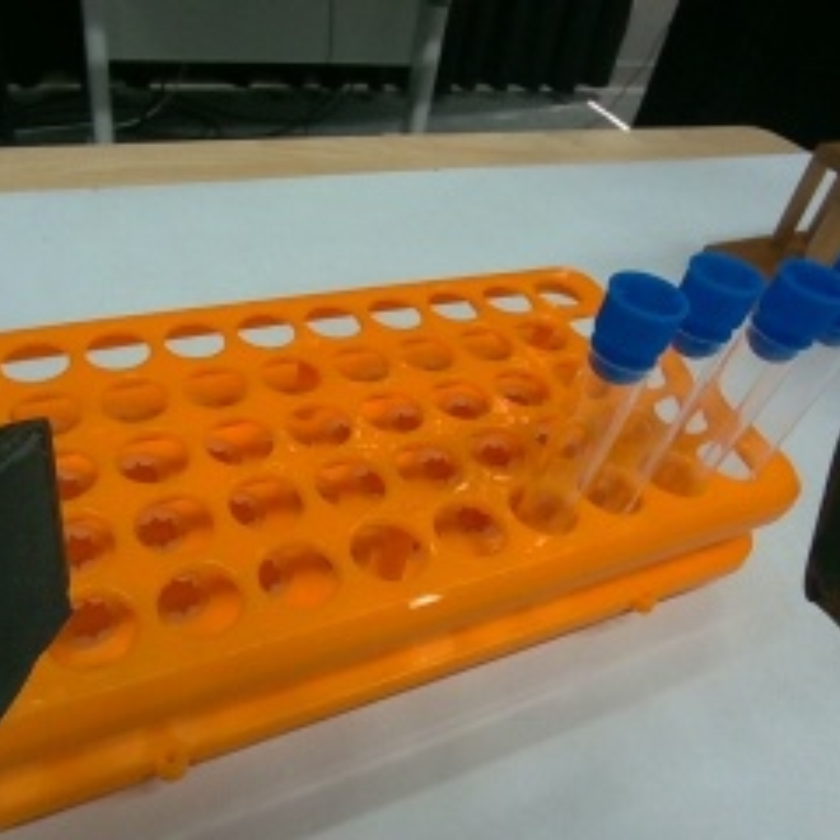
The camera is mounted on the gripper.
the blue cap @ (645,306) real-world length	2.2 cm
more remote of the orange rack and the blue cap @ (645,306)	the orange rack
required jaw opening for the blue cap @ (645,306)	1.5 cm
